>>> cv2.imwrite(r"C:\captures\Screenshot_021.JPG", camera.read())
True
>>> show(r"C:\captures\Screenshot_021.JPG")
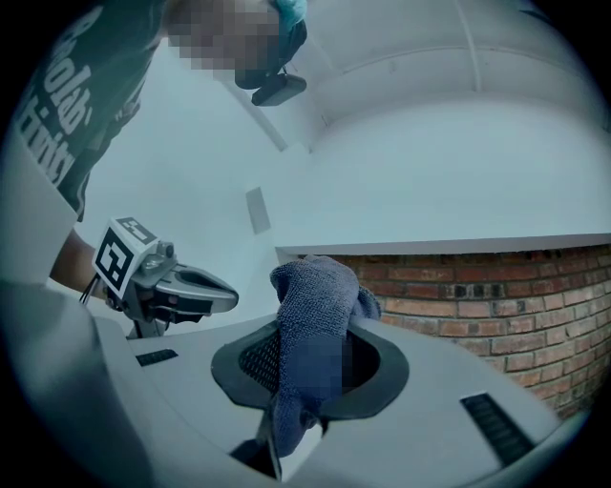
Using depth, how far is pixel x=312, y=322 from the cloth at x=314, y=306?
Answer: 0.9 centimetres
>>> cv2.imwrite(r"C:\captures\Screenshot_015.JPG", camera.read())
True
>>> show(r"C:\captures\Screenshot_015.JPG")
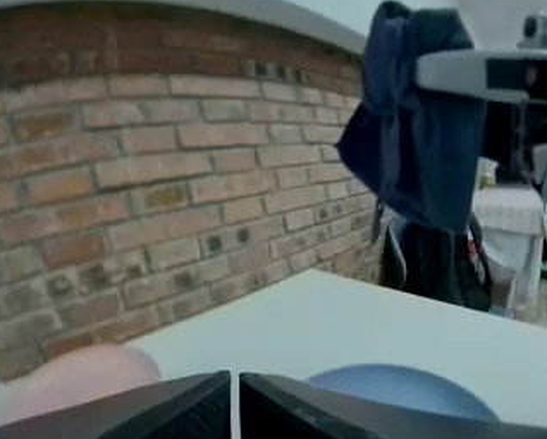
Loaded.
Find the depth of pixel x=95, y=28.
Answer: 37.5 centimetres
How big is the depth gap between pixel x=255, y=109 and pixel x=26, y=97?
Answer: 31.2 centimetres
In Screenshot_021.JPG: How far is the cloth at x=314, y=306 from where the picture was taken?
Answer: 7.7 centimetres
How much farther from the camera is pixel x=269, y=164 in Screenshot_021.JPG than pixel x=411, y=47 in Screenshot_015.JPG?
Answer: 76.3 centimetres
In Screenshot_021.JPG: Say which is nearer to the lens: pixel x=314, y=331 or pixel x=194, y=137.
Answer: pixel x=314, y=331
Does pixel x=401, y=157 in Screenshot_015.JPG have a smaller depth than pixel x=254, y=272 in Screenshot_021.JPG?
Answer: yep
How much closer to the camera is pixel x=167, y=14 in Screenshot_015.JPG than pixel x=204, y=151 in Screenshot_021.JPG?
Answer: 13.2 centimetres
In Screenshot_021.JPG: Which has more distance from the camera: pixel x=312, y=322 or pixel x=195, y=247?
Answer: pixel x=195, y=247
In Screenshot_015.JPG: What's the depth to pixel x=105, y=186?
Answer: 40.2 centimetres
